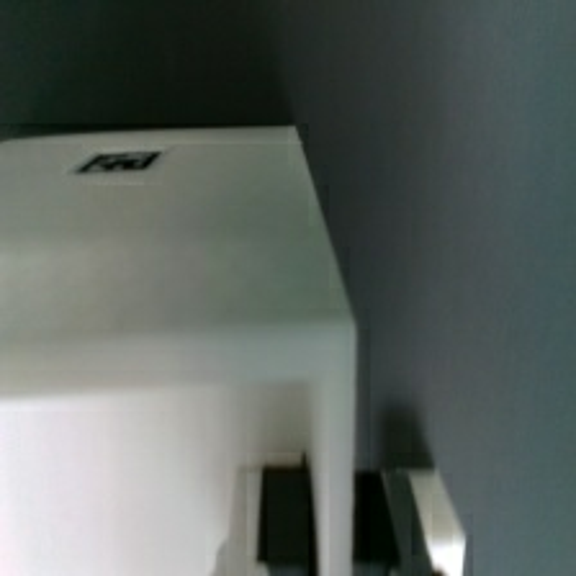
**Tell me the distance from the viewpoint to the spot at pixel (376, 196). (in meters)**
0.17 m.

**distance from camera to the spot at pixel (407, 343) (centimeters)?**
19 cm.

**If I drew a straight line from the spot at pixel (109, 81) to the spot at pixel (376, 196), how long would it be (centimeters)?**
11 cm.

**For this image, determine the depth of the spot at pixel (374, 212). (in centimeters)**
17 cm.

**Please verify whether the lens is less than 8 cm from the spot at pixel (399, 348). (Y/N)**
N.

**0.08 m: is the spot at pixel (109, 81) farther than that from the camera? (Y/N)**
Y.

